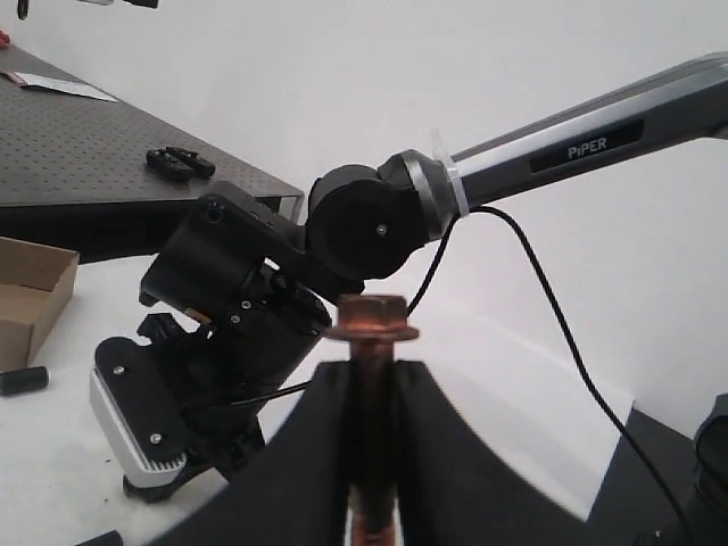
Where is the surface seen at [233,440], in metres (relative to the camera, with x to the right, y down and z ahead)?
(-0.068, 0.101, 0.296)

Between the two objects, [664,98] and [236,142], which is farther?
[236,142]

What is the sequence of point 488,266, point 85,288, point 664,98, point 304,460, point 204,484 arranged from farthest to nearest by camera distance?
point 488,266, point 85,288, point 204,484, point 664,98, point 304,460

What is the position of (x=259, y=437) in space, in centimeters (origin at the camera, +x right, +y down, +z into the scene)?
(-5.7, 10.2, 30.5)

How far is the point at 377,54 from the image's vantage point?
90.1 centimetres

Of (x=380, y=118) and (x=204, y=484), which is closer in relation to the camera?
(x=204, y=484)

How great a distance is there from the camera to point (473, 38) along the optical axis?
32.20 inches

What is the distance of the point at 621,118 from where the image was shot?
298 millimetres

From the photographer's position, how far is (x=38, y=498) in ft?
1.175

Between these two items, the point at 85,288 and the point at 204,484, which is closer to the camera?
the point at 204,484

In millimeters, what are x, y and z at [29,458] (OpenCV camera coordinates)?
(-227, 142, 384)

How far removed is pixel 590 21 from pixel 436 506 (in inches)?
31.44

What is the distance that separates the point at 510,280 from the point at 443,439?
77.3 cm

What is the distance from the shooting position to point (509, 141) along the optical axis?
317 mm

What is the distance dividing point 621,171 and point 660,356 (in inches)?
9.79

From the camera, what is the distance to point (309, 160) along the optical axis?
1001mm

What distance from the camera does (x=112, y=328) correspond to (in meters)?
0.548

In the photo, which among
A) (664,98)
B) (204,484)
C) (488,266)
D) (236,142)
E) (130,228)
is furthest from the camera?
(236,142)

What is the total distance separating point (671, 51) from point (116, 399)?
72.6 centimetres

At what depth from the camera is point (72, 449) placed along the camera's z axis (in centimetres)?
40.2

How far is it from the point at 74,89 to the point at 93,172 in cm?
51.8

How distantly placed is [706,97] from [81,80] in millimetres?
1328

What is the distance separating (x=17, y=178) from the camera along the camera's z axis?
0.681 m
